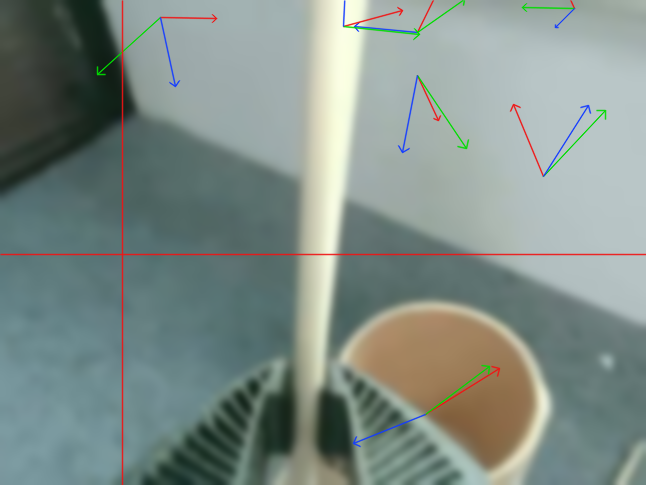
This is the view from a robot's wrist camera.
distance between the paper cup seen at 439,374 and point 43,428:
30 centimetres.
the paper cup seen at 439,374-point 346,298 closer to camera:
The paper cup seen at 439,374.
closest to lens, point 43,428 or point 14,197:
Point 43,428.
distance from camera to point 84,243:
54 centimetres.
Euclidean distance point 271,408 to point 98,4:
62 centimetres.
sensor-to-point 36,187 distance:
61 centimetres.
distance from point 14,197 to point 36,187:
2 centimetres.
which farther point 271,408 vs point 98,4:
Point 98,4.
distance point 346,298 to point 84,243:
25 centimetres.
